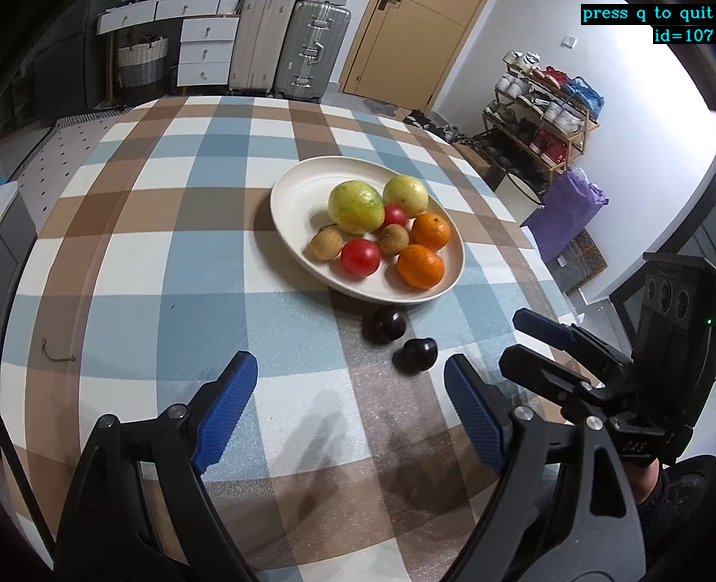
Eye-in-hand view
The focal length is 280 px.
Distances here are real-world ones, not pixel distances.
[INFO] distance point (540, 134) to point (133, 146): 87.8 inches
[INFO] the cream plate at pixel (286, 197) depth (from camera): 12.8 inches
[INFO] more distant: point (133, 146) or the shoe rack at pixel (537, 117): the shoe rack at pixel (537, 117)
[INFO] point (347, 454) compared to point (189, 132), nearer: point (347, 454)
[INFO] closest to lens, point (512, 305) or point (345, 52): point (512, 305)
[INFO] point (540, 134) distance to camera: 56.3 inches
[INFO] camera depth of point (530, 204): 55.1 inches
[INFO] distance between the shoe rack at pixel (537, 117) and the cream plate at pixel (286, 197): 87.8 inches
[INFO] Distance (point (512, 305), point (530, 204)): 56.6 inches
